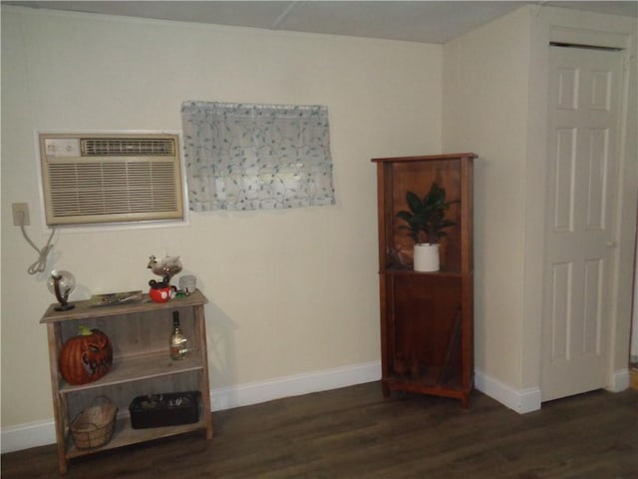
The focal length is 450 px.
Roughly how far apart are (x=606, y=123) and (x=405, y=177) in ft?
4.06

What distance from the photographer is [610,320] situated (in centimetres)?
294

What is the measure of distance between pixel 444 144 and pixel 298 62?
3.82 ft

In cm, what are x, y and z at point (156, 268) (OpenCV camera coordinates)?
(-89, 16, 247)

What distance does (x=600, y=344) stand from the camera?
116 inches

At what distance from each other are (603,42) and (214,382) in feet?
10.2

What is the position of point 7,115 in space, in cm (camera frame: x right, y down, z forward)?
(-161, -64, 235)

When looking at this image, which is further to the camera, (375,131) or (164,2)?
(375,131)

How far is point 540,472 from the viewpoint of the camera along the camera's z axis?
218 centimetres

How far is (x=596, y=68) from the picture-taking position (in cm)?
270

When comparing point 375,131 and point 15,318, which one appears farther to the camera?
point 375,131

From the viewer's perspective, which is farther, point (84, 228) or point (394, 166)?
point (394, 166)

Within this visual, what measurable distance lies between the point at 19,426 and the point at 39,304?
2.22 ft

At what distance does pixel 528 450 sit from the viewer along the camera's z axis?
2.35 meters

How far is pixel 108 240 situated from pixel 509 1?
2558 millimetres

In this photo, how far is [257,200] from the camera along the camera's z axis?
9.21 feet

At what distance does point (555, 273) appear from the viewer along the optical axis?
9.04 feet

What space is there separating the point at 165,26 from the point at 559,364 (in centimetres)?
310

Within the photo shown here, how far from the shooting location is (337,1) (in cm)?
238

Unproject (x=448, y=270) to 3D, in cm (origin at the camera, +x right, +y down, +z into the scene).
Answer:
(80, 19, 281)

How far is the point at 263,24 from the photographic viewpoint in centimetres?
268
